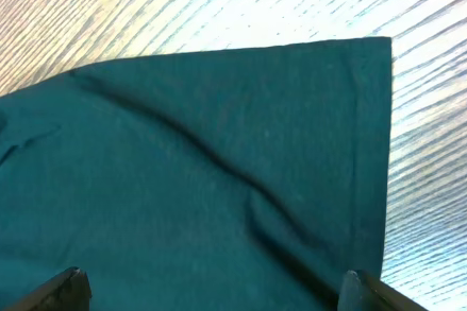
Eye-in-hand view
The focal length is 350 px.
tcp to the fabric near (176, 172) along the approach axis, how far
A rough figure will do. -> About 0.14 m.
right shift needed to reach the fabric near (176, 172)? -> no
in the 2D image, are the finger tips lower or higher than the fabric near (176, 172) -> Lower.
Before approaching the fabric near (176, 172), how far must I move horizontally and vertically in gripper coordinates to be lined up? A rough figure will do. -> 0.03 m left, then 0.04 m down.
